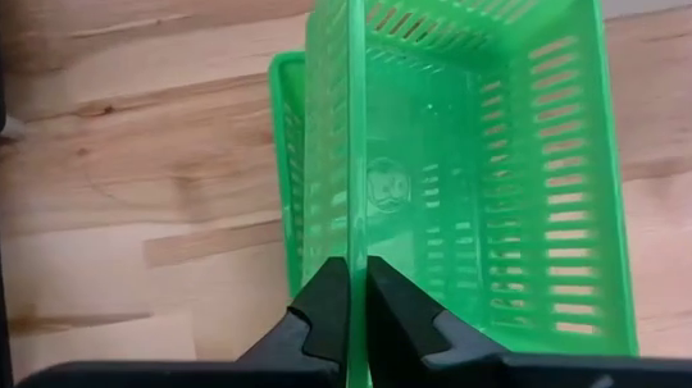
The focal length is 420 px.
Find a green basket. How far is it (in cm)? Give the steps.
Position in the image: (445, 132)
Edge pixels: (283, 208), (617, 173)
Size in pixels = √((617 − 283)² + (208 − 173)²) = 336 px
Physical size ≈ 14.3 cm
Depth = focal length × physical size / size in pixels = 420 × 14.3 / 336 = 17.9 cm
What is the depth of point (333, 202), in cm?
11.6
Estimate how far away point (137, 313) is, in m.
0.25
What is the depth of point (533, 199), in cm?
18.0
